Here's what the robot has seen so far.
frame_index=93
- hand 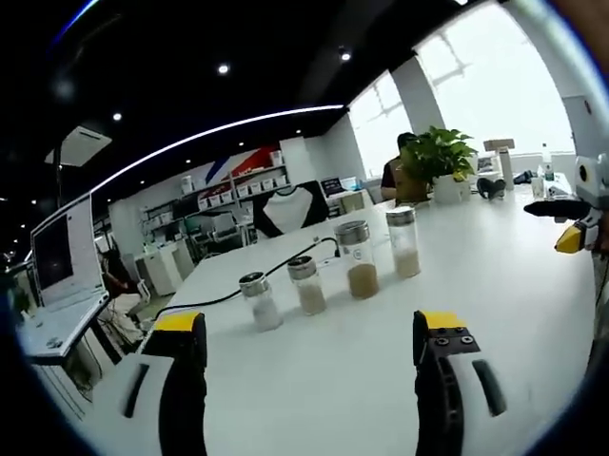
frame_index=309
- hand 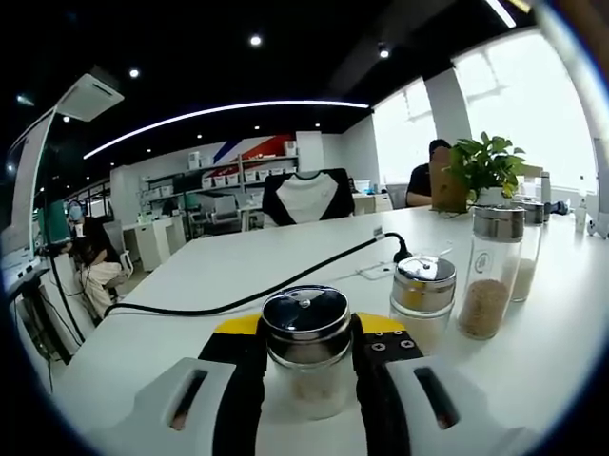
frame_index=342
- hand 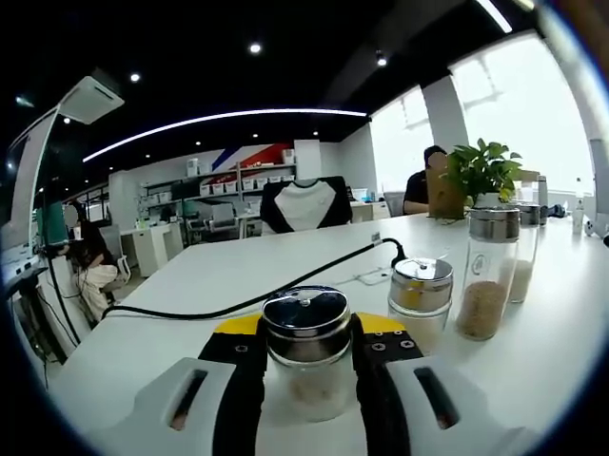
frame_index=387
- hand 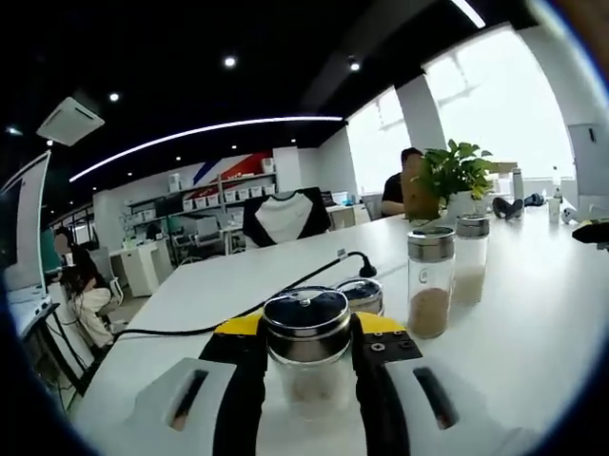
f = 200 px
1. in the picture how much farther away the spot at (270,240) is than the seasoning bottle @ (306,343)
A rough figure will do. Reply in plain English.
My estimate is 1.0 meters.
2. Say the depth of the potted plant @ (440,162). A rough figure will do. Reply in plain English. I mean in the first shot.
I'd estimate 0.7 meters.
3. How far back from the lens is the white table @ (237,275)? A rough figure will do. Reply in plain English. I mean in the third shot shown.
Estimated at 0.4 meters.
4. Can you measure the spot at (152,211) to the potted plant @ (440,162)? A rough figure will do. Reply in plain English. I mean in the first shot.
It comes to 5.9 meters.
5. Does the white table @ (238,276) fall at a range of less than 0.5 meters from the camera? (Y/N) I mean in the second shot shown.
Y
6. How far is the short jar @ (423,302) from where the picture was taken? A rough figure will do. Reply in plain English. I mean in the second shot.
0.1 meters from the camera.
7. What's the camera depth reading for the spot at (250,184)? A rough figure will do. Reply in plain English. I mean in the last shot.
Looks like 4.8 meters.
